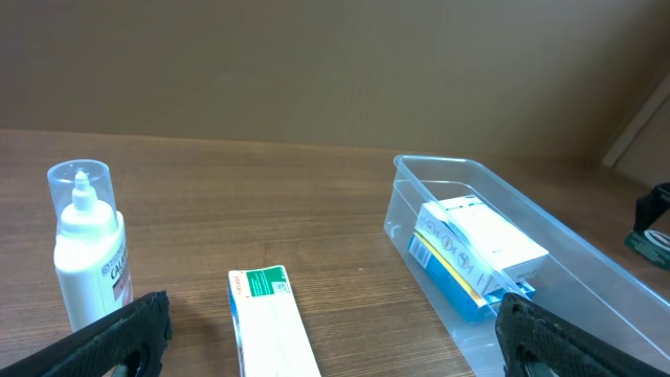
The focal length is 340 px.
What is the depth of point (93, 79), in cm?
48.2
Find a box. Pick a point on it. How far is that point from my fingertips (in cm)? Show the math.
Where the fingertips would meet: at (332, 309), depth ≈ 9.5 cm
Box: at (508, 252), depth ≈ 32.4 cm
Forward = object depth - fingertip depth = 32.4 - 9.5 = 22.9 cm
Right of the fingertips ≈ 16.6 cm
Down from the fingertips ≈ 2.7 cm
Distance = sqrt(forward^2 + right^2 + down^2) = sqrt(22.9^2 + 16.6^2 + 2.7^2) = 28.4 cm
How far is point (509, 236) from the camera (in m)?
0.345
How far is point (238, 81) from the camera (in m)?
0.542
